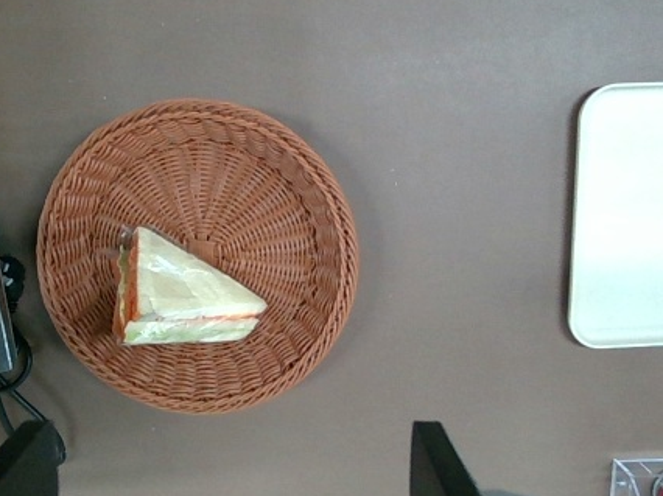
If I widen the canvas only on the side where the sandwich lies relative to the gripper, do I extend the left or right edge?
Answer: Left.
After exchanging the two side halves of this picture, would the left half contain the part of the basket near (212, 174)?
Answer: No.
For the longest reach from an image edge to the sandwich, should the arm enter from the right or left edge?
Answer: Right.
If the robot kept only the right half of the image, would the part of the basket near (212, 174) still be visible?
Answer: No.
